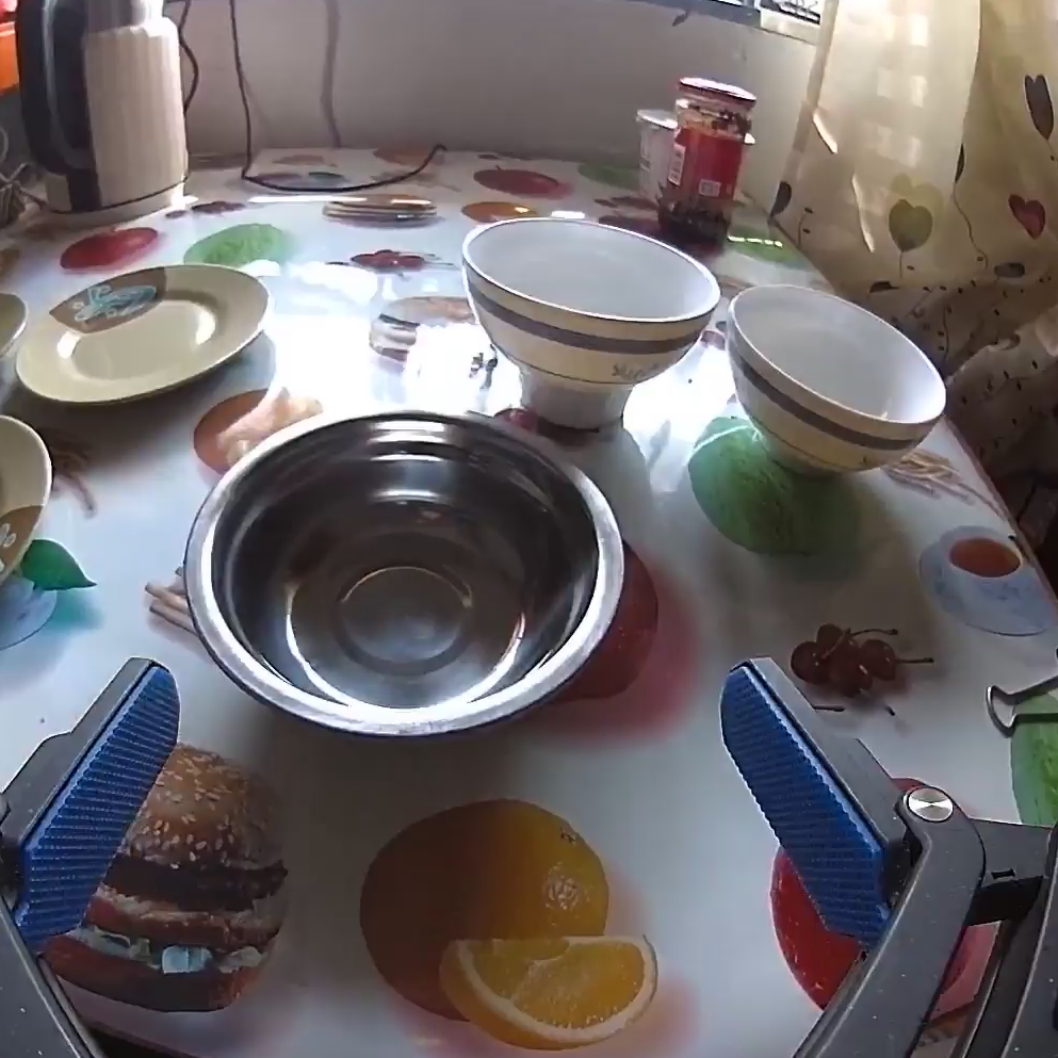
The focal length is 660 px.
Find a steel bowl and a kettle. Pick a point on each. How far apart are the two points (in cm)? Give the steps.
Steel bowl: pixel (383, 574), depth ~ 22.6 cm
Kettle: pixel (99, 45), depth ~ 39.9 cm
Difference in the image plane ~ 46.8 cm
Depth difference = 39.9 - 22.6 = 17.3 cm
Total distance = sqrt(difference in the image plane**2 + depth difference**2) = sqrt(46.8**2 + 17.3**2) = 49.9 cm
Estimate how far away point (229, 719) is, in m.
0.183
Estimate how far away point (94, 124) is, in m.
0.439
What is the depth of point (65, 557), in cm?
22.6
